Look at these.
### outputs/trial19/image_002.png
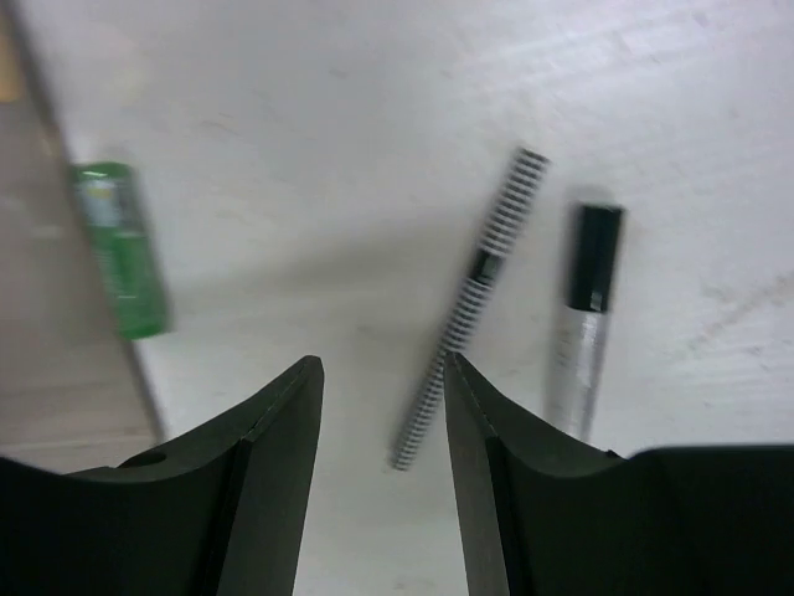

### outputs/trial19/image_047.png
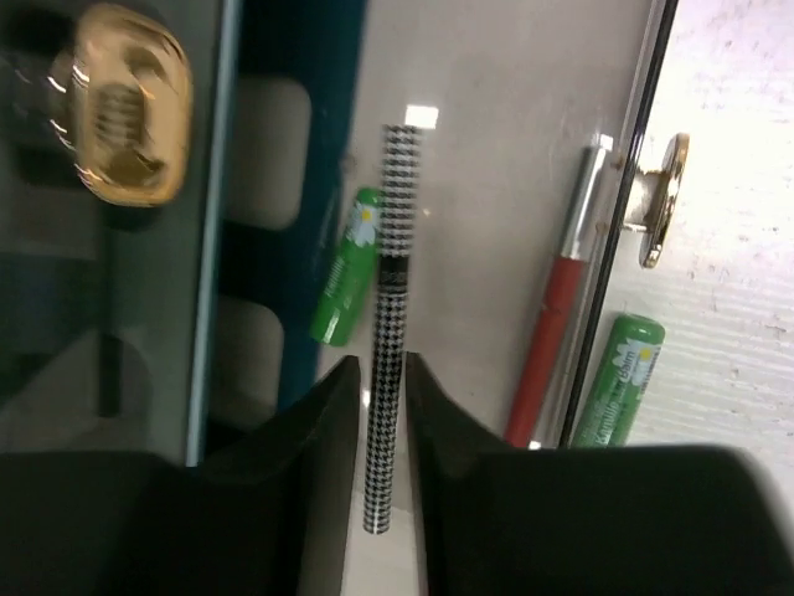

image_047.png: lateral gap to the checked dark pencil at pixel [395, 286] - Right by 0.4 cm.
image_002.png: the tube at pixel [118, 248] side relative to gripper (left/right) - Left.
